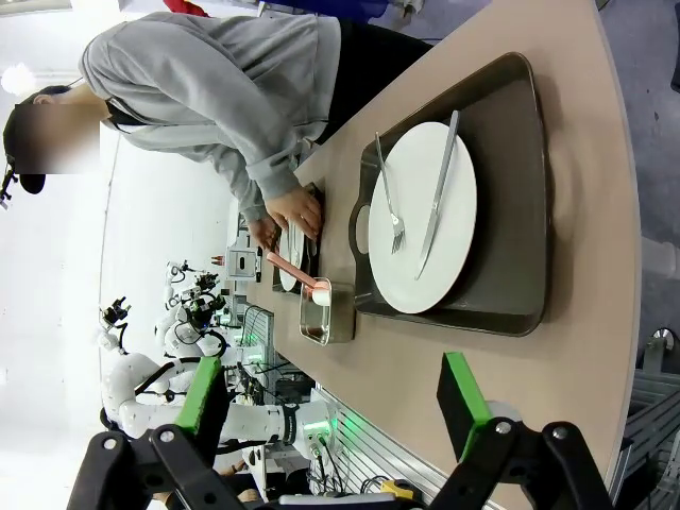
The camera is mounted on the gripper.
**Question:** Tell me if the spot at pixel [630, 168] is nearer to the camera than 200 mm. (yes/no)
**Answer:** No

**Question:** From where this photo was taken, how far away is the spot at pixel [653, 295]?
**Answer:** The depth of the spot at pixel [653, 295] is 865 mm.

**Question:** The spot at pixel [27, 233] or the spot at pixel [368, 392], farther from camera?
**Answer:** Of the pair the spot at pixel [27, 233] and the spot at pixel [368, 392], the one farther out is the spot at pixel [27, 233].

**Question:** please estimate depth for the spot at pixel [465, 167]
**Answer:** Measured from the camera, the spot at pixel [465, 167] is 416 mm away.

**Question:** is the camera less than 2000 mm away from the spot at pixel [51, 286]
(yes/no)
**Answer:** No

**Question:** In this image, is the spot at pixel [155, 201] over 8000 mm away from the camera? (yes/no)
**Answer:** No

